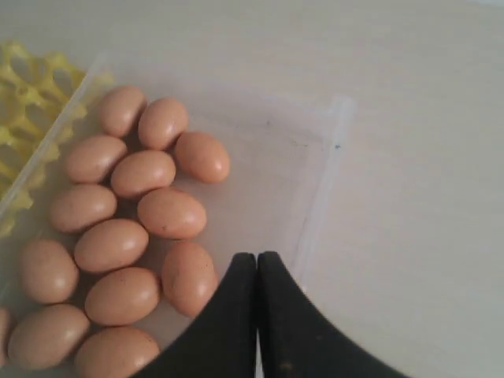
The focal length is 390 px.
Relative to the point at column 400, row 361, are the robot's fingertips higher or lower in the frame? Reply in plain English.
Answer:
In the frame, the robot's fingertips appear higher than the point at column 400, row 361.
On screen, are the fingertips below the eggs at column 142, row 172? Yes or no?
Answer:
Yes.
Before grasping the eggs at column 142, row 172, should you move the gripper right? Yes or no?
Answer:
No
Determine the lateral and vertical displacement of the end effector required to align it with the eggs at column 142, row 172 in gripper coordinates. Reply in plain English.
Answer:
Go 9.2 cm to the left and 4.2 cm down.
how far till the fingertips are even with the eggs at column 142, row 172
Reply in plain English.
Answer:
Approx. 21.4 cm.
